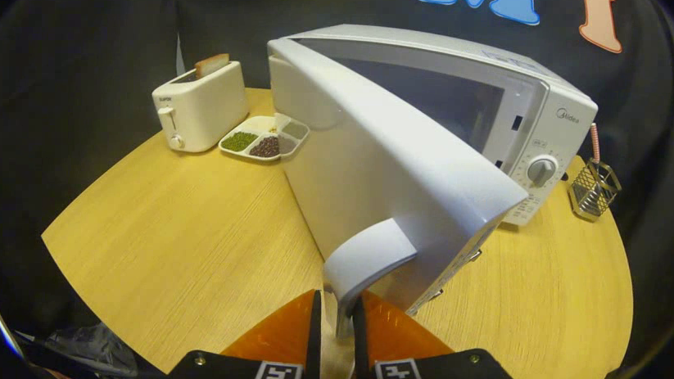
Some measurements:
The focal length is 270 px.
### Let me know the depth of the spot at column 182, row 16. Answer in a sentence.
From where the picture was taken, the spot at column 182, row 16 is about 700 mm away.

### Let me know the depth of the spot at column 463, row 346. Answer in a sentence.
From where the picture was taken, the spot at column 463, row 346 is about 230 mm away.

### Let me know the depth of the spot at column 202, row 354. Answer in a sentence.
From where the picture was taken, the spot at column 202, row 354 is about 67 mm away.

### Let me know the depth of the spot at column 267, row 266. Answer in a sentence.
From where the picture was taken, the spot at column 267, row 266 is about 316 mm away.

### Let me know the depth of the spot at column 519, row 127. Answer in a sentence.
From where the picture was taken, the spot at column 519, row 127 is about 274 mm away.

